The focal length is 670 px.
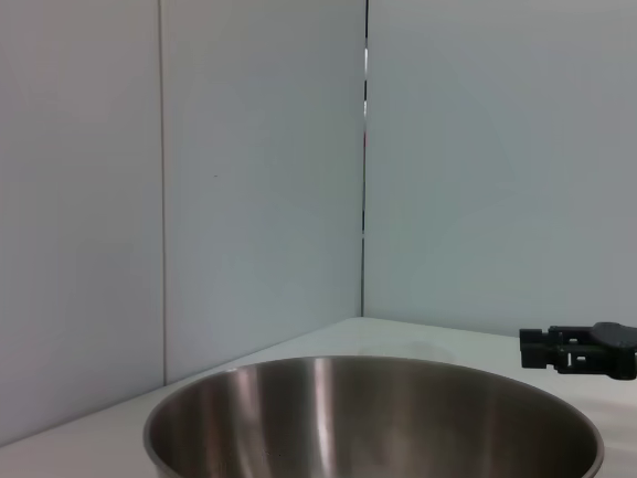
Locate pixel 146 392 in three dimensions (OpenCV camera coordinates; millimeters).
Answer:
(-164, 146, 642)

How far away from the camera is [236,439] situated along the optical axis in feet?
1.27

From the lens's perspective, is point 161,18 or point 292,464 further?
point 161,18

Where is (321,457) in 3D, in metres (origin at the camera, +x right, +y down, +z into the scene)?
(0.002, 0.133, 0.412)

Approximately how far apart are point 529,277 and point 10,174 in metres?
0.62

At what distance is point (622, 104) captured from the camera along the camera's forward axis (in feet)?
2.58

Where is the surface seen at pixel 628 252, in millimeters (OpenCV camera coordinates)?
(365, 16, 803)

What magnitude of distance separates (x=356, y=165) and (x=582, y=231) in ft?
1.02

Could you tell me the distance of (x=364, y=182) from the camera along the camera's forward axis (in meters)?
0.98

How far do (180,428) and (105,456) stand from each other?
18.1 centimetres

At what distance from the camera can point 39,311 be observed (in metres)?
0.54

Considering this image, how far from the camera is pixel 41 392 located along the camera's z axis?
547 millimetres

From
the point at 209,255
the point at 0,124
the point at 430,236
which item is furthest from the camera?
the point at 430,236

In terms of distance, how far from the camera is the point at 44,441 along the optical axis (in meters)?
0.53

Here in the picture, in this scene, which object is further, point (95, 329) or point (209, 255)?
point (209, 255)

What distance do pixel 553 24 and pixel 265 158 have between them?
38.1 cm

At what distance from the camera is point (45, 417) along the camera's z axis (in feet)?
1.81

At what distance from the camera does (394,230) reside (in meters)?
0.96

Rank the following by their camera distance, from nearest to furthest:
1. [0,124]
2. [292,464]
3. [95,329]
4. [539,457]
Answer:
[539,457] → [292,464] → [0,124] → [95,329]

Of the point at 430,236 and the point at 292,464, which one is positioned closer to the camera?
the point at 292,464

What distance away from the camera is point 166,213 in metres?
0.65

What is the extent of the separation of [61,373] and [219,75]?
0.34 metres

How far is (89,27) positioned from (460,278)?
1.866 feet
